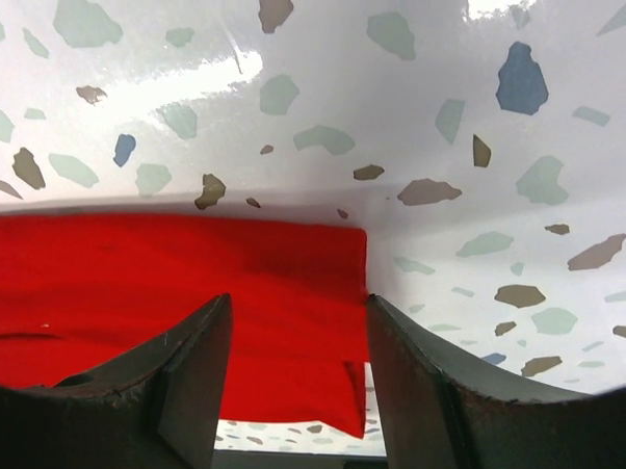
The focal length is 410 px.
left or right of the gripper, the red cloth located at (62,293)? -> Looks like left.
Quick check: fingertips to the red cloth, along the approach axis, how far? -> About 1.3 inches.
